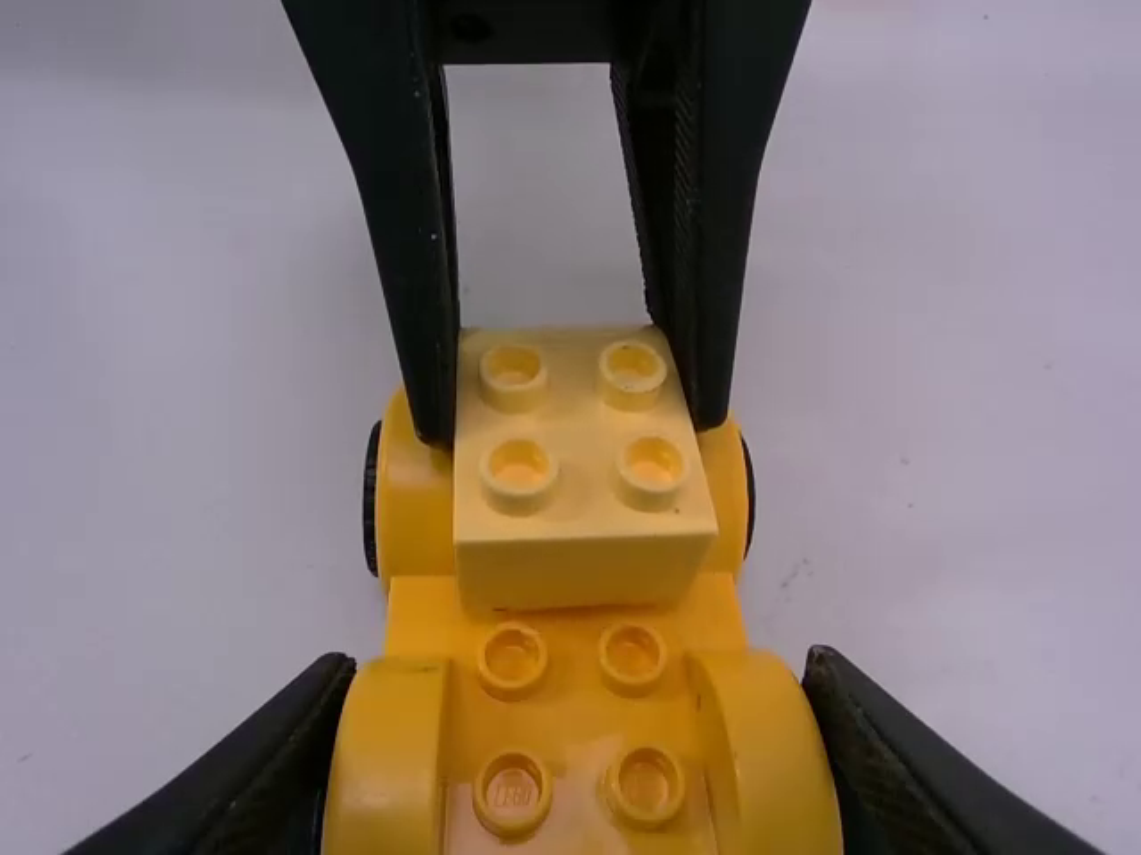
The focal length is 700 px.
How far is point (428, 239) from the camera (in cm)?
8.4
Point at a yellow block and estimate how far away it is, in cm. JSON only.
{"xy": [580, 490], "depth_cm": 8.9}
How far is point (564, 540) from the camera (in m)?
0.09
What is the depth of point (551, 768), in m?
0.09
